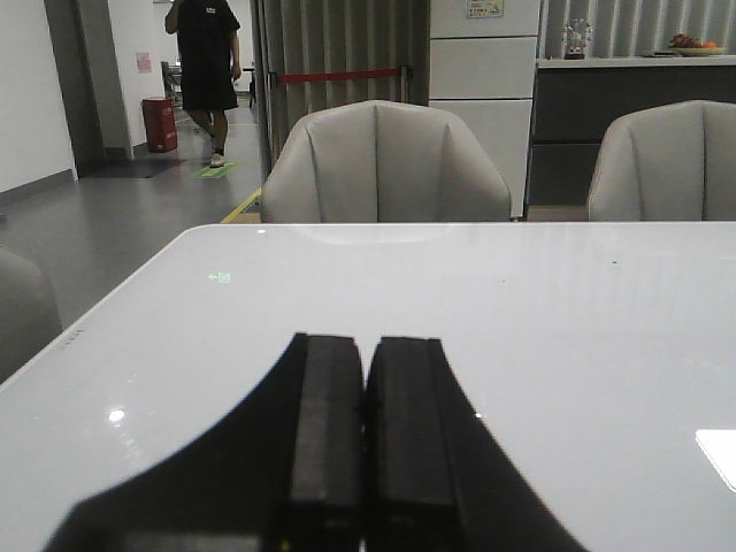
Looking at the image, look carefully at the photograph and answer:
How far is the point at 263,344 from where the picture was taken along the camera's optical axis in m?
0.555

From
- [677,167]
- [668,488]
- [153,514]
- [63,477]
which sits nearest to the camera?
[153,514]

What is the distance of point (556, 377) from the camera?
1.581 ft

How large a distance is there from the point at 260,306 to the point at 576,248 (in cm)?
44.1

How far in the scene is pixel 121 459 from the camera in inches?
15.91

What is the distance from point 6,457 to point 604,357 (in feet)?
1.599

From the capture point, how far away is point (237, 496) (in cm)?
6.6

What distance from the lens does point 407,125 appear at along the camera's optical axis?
1.163 metres

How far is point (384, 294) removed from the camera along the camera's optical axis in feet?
2.160

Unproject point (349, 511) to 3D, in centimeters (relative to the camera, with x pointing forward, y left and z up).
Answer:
(7.0, 0.2, -3.2)

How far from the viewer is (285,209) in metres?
1.074

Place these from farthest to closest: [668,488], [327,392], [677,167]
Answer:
[677,167], [668,488], [327,392]

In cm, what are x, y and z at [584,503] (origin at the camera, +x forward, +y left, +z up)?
(35.0, -13.3, -15.5)

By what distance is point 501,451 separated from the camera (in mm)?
82

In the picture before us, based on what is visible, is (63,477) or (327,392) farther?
(63,477)

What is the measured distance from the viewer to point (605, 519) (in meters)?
0.337

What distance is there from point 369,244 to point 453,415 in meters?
0.747

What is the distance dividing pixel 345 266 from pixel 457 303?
181 mm

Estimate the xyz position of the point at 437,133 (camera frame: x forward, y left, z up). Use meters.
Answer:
(1.149, -0.140, 0.237)

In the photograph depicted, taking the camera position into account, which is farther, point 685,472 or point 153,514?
point 685,472

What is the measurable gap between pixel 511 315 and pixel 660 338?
13.9cm

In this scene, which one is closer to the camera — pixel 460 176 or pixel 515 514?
pixel 515 514

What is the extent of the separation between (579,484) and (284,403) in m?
0.337
